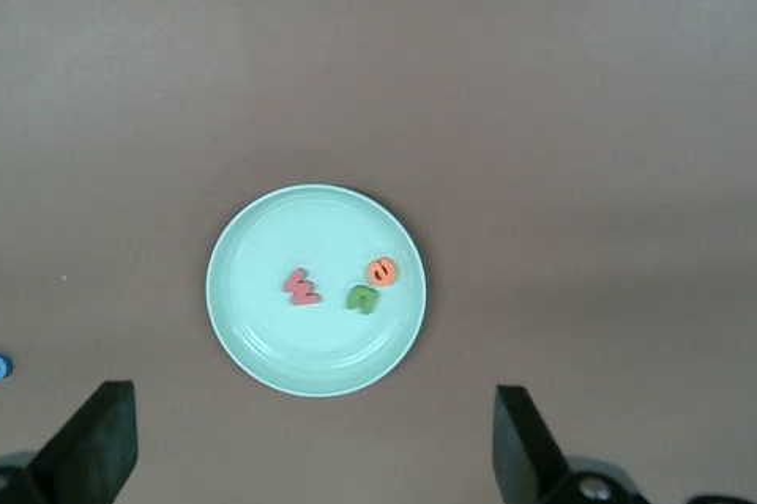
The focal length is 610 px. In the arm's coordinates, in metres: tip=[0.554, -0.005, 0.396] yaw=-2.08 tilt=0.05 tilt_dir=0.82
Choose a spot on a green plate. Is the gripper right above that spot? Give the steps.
Green plate: pixel (276, 347)
Where the gripper would land: (364, 200)
Error right in the picture ~ -0.084 m
Error up in the picture ~ -0.142 m
Picture right, in the arm's axes = (cos(yaw), sin(yaw)) = (cos(-2.08), sin(-2.08)) = (-0.487, -0.873)
Picture up, in the arm's axes = (-sin(yaw), cos(yaw)) = (0.873, -0.487)
Move = error right * picture right + error up * picture up = -0.084 * (-0.487, -0.873) + (-0.142) * (0.873, -0.487) = (-0.083, 0.142) m
Target = tip + move = (0.554, -0.005) + (-0.083, 0.142) = (0.471, 0.137) m
Distance to move = sqrt((-0.083)**2 + 0.142**2) = 0.164 m
Lined up (within 0.02 m)? 0.164 >= 0.02, so no
